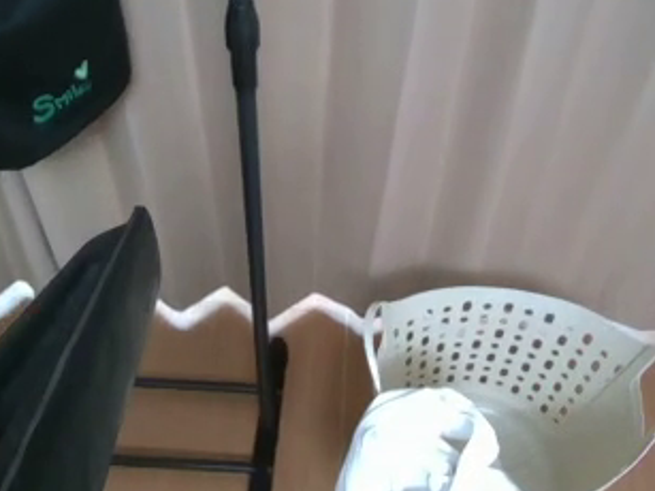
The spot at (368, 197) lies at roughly 1.22 m from the camera.
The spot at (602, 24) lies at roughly 0.95 m from the camera.
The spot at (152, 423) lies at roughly 1.30 m from the camera.
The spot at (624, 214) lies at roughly 1.22 m from the camera.
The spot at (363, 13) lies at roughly 0.98 m from the camera.
